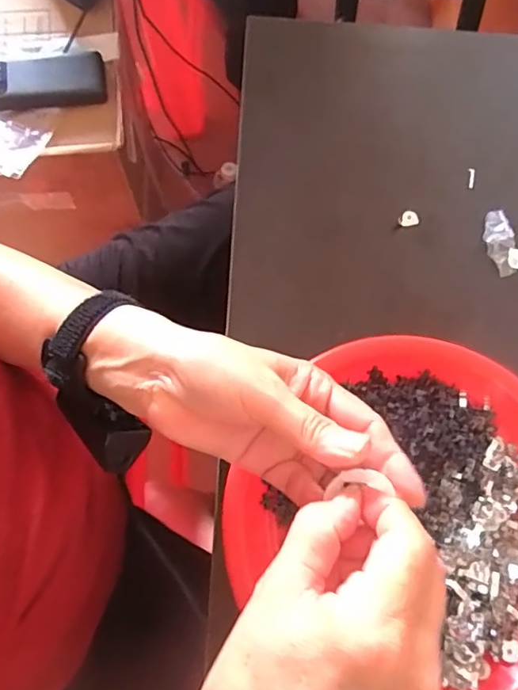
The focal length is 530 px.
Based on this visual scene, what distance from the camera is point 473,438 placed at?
35.9 centimetres

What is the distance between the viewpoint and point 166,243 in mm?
468

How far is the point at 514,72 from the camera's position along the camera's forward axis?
46.4 cm

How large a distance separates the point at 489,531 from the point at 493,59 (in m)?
0.39

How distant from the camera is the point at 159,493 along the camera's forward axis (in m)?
0.82

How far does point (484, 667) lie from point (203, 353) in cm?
25.8

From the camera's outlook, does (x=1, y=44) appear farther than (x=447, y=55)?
Yes

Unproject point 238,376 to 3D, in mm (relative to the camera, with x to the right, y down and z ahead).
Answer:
(-10, 15, 258)

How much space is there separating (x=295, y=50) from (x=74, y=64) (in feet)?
1.30

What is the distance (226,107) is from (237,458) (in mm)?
1040

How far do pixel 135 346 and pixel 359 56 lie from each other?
1.153 feet

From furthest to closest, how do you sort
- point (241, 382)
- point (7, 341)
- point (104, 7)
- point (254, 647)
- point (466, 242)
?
point (104, 7), point (466, 242), point (7, 341), point (241, 382), point (254, 647)

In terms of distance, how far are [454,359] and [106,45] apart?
0.68m

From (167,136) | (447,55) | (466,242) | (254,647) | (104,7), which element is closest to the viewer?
(254,647)

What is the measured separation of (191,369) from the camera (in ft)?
0.86

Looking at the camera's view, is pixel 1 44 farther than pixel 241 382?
Yes

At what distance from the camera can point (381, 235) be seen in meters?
0.41

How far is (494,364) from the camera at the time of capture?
36.3cm

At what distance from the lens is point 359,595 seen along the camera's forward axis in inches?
7.35

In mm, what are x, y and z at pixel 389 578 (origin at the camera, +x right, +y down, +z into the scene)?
(46, 82, 190)

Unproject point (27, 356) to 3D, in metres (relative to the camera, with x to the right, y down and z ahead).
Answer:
(-0.142, 0.007, 0.328)

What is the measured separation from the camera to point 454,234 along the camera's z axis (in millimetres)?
411

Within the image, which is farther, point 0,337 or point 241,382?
point 0,337
